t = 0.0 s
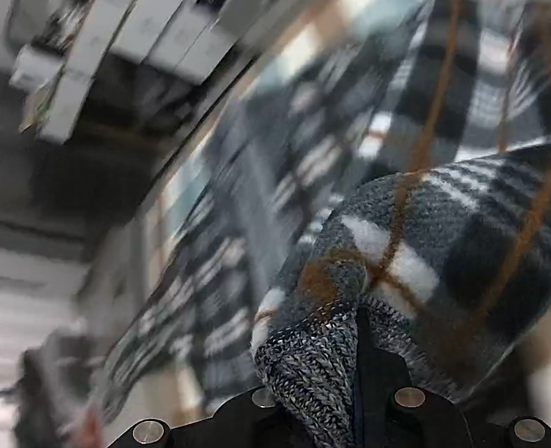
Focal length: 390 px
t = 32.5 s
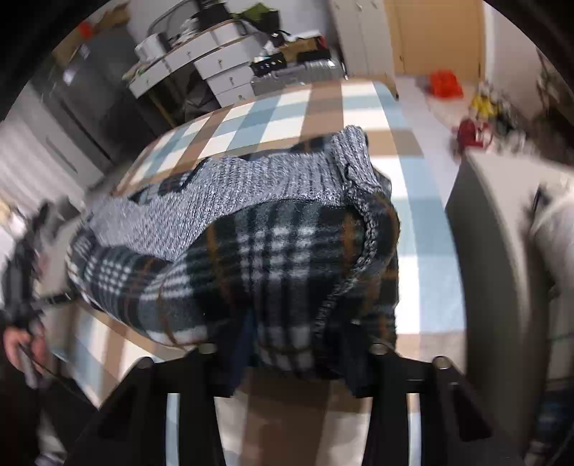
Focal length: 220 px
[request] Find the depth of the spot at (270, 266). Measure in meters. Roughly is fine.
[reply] 0.1 m
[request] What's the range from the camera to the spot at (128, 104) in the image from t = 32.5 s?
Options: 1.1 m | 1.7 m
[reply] 1.1 m
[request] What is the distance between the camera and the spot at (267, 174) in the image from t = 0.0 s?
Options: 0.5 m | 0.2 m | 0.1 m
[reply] 0.5 m
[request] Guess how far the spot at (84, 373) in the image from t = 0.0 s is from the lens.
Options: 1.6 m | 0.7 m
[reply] 1.6 m
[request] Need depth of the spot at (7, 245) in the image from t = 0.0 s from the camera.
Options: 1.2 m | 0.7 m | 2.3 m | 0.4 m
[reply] 2.3 m
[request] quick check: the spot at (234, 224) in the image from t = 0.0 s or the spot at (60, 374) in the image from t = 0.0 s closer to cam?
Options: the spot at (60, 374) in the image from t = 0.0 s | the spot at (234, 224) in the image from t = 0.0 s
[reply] the spot at (234, 224) in the image from t = 0.0 s
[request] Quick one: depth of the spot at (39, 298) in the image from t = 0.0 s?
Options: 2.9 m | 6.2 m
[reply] 2.9 m
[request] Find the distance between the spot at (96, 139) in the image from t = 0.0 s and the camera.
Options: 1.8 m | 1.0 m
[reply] 1.8 m
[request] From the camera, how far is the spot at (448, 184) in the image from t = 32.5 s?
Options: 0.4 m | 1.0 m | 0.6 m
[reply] 0.6 m
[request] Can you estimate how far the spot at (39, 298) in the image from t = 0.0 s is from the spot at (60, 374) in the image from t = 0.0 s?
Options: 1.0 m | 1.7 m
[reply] 1.7 m
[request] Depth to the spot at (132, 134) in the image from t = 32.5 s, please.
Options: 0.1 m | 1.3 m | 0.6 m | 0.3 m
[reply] 1.3 m
